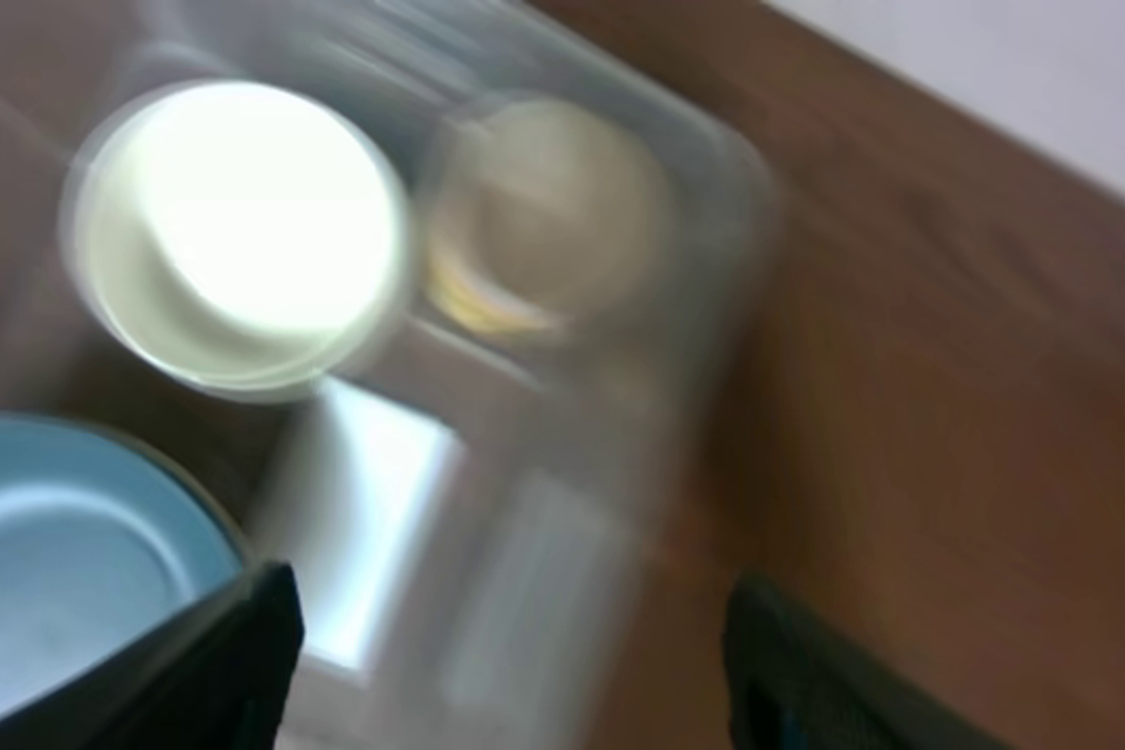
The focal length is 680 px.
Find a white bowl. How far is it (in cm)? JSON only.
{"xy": [232, 219], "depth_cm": 27.6}
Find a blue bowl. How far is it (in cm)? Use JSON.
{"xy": [34, 544], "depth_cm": 26.5}
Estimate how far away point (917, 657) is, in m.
0.409
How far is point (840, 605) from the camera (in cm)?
39.8
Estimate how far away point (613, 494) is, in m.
0.368
